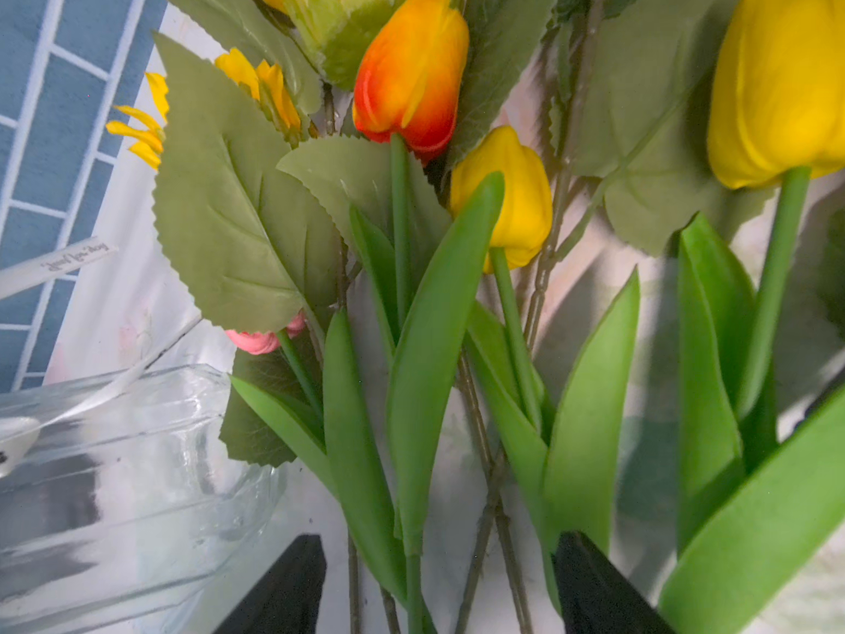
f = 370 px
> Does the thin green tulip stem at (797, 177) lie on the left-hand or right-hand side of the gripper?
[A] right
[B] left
A
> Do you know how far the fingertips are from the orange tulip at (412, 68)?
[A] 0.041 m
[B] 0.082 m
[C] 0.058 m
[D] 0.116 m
D
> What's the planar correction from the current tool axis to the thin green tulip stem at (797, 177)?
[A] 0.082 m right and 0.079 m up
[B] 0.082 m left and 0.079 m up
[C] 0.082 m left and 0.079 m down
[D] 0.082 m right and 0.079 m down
A
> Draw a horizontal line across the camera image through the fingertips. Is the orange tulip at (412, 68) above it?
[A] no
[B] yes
B
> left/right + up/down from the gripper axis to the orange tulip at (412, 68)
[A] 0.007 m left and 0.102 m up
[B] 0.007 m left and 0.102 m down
A
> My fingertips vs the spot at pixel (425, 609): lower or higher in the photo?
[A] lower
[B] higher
B
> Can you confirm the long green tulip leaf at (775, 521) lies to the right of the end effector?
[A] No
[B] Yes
B
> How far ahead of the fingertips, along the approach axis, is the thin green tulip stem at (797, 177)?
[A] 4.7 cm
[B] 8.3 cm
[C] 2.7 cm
C
